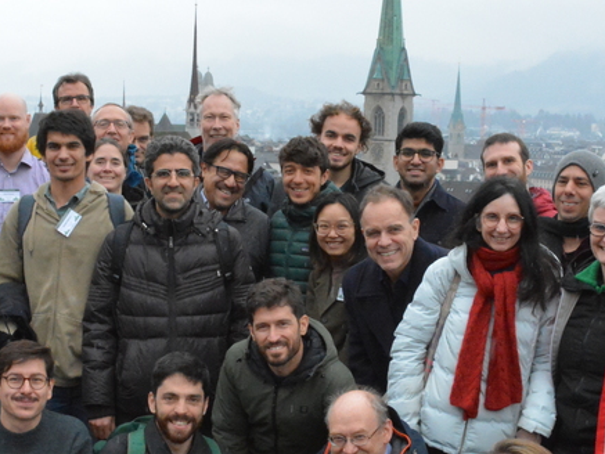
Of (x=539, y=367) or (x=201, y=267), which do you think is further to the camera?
(x=201, y=267)

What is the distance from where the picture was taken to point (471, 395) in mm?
4189

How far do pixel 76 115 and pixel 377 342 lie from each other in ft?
6.22

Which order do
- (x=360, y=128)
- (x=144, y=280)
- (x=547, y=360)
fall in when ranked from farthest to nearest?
(x=360, y=128) > (x=144, y=280) > (x=547, y=360)

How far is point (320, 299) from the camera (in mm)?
5122

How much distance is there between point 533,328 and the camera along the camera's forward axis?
4141 mm

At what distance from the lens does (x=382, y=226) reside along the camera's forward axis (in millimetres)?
4631

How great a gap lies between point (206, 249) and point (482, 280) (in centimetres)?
142

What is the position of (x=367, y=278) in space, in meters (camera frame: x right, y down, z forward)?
(0.30, 0.24, 4.81)

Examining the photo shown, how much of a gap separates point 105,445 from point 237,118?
3.13 meters

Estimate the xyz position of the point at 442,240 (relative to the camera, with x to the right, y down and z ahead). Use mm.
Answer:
(769, 75, 5696)

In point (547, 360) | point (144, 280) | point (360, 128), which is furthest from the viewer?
point (360, 128)

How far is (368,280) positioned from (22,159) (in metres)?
2.63

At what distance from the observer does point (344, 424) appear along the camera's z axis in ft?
12.9

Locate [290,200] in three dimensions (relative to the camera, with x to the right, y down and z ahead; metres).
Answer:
(-0.06, -0.14, 5.40)

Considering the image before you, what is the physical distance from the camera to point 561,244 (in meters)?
4.42

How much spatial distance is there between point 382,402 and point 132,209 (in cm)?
198

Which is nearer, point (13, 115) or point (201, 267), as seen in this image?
point (201, 267)

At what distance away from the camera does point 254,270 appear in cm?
531

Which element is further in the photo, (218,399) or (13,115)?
(13,115)

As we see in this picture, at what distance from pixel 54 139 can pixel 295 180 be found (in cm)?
123

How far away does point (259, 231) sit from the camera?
17.7ft

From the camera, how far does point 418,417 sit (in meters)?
4.37
